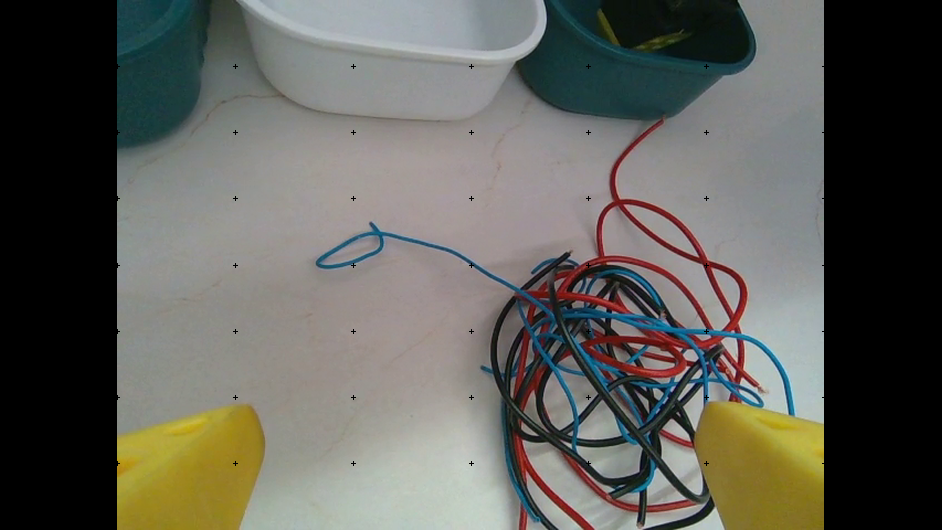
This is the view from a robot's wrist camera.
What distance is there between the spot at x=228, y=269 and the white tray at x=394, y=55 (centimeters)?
About 12.5 centimeters.

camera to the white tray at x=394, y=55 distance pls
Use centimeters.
It's about 19.9 centimeters away.

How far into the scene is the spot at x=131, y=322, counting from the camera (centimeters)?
It's about 17.9 centimeters away.

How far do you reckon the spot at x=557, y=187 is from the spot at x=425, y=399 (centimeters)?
Just about 15.5 centimeters.

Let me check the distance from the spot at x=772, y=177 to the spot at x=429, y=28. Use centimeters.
Best guess: 29.4 centimeters.

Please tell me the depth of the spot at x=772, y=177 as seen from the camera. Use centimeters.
Depth: 35.0 centimeters.

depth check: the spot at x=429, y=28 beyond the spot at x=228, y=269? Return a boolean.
True

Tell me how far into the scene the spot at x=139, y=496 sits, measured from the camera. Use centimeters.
I'd say 6.3 centimeters.

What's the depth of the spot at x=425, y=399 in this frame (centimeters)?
The depth is 20.2 centimeters.

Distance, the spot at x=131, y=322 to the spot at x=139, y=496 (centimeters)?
It comes to 15.0 centimeters.

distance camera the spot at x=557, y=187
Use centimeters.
Its depth is about 27.7 centimeters.

